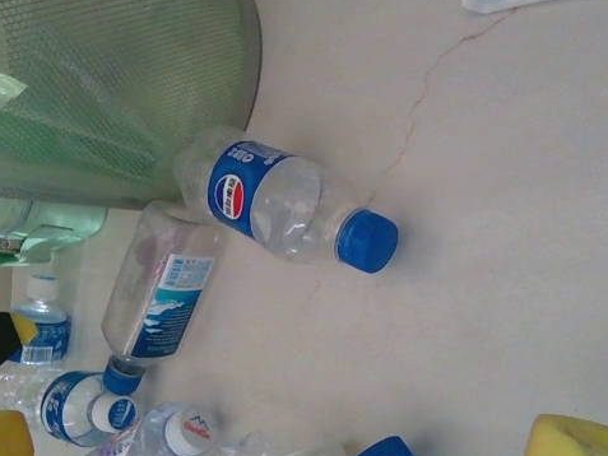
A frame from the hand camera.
If the robot picked up the blue cap at [369, 236], would it need to carry it left or right to reach the blue-capped bottle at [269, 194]?
left
Hey, if I nudge the gripper 0.1 m forward, are the fingertips going to end up past the blue-capped bottle?
no
